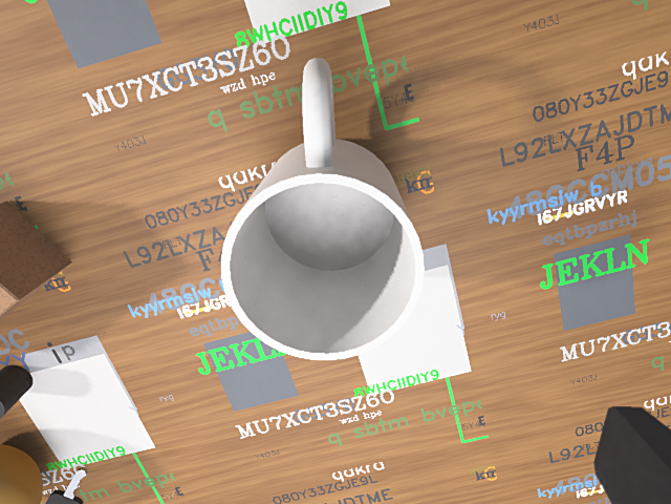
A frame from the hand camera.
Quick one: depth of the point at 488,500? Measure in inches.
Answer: 12.8 inches from the camera.
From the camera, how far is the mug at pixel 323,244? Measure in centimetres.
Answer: It's 25.5 centimetres away.
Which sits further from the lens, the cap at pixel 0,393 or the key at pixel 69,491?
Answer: My answer is the key.
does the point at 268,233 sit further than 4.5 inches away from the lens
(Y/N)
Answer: Y.
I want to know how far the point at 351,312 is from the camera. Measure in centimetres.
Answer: 21.2 centimetres from the camera.
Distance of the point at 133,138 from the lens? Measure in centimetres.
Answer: 24.2 centimetres from the camera.
